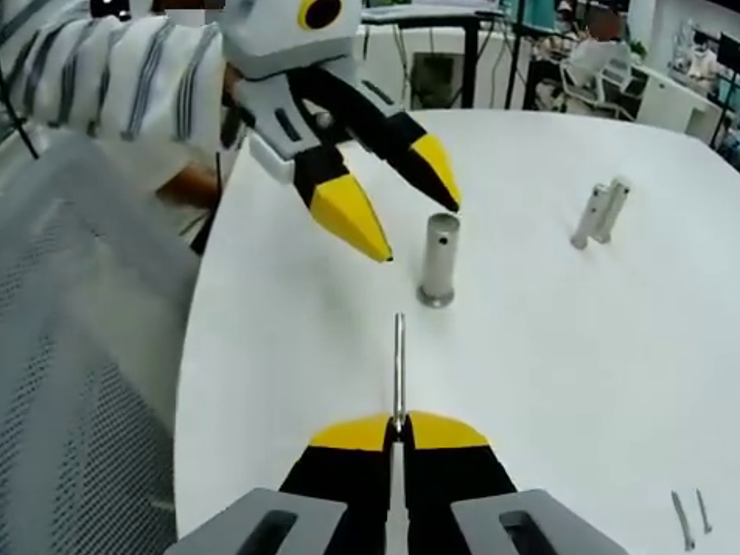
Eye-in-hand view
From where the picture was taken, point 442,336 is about twenty-one centimetres away.
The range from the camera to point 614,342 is nineteen centimetres.
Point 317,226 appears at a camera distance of twenty-nine centimetres.
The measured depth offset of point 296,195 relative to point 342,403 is fifteen centimetres.
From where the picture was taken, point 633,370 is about seventeen centimetres away.
